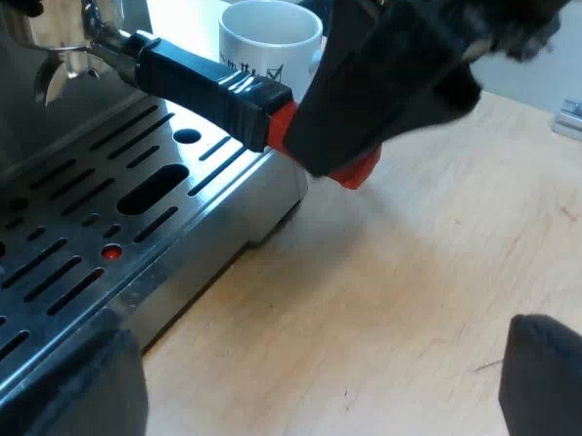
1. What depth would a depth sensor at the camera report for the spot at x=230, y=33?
44.9 centimeters
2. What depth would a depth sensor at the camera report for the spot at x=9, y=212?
34.2 centimeters
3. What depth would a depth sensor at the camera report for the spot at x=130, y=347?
11.3 centimeters
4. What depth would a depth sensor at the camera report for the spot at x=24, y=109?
35.9 centimeters
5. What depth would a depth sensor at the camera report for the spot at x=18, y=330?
28.3 centimeters
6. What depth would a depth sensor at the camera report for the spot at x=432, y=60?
18.6 centimeters
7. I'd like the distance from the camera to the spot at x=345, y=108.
21.7 centimeters
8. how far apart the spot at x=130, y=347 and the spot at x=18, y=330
19.8 centimeters
